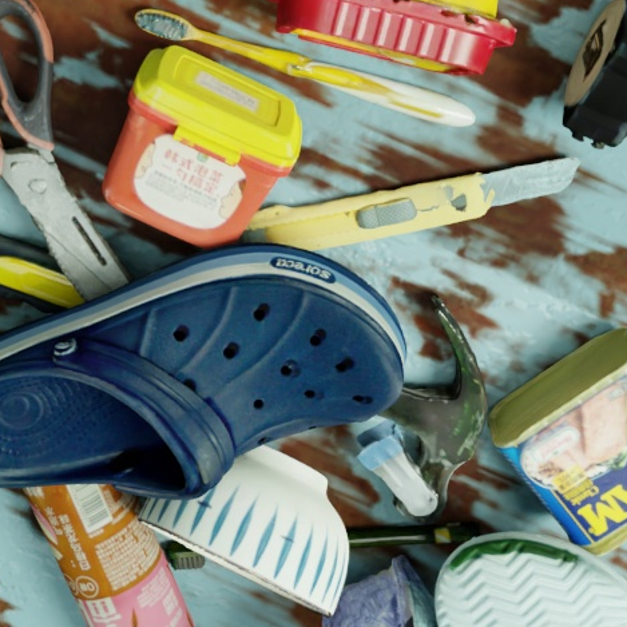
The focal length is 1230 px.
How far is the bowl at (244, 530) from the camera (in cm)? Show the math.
Endpoints: (144, 500), (340, 596)
True size ~ 12.0 cm
Apparent size = sqrt((340 - 144)**2 + (596 - 500)**2) = 218 px
Distance from the camera = focal length * true size / apparent size = 1230 * 12.0 / 218 = 67.7 cm
